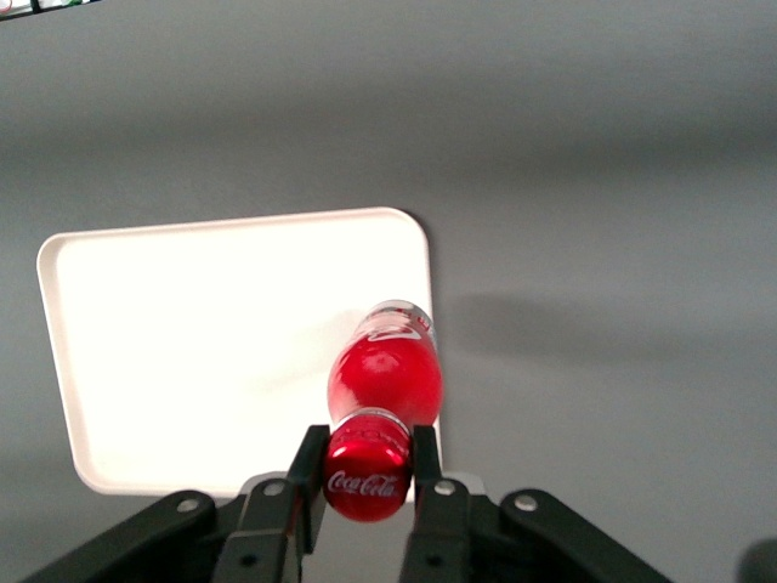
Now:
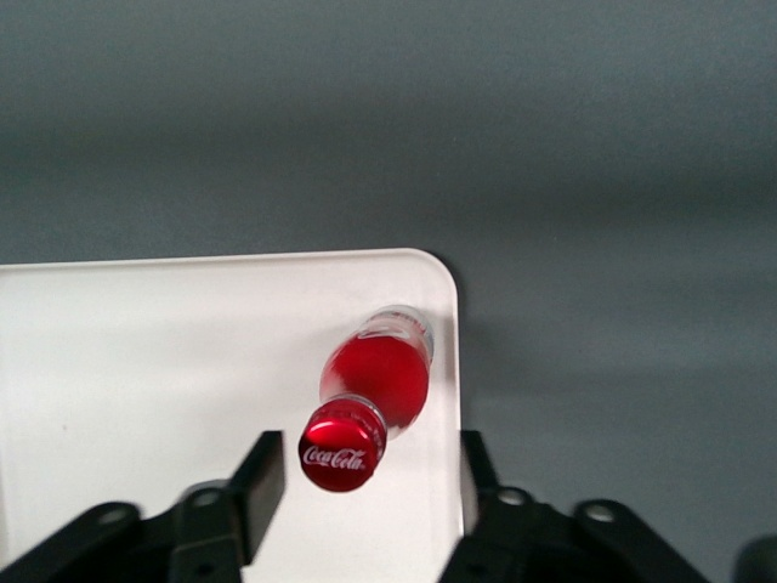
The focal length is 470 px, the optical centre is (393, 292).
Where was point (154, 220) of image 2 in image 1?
[184, 192]
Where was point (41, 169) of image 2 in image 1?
[95, 154]
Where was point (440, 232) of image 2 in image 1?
[412, 194]
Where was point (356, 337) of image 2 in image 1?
moved
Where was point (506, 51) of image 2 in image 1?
[463, 39]
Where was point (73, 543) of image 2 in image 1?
on the gripper
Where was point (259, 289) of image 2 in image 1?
[269, 245]
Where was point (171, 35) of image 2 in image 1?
[190, 39]
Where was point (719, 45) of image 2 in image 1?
[643, 26]
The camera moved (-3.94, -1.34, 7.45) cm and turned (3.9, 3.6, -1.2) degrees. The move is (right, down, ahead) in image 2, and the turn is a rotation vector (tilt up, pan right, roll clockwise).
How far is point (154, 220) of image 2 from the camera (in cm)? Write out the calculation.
In image 1: (184, 192)
Lens distortion: small
With the camera's turn undone = (184, 192) rotated by (-3.9, -3.6, 1.2) degrees = (152, 218)
Shift in x = 152 - 154 = -2 px, too small to triangulate
Estimated depth ≈ 33.4 cm
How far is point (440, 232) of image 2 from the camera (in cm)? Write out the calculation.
In image 1: (412, 194)
Lens distortion: small
With the camera's turn undone = (412, 194) rotated by (-3.9, -3.6, 1.2) degrees = (384, 227)
Shift in x = 384 - 440 = -56 px
Pixels from centre = 384 - 393 = -9 px
Depth = (focal length × move right - pixels from centre × move ahead) / shift = (470 × (-3.94) - (-9) × 7.45) / (-56) = (-1851.8 - (-67.05)) / (-56) = -1784.75 / (-56) = 31.9 cm
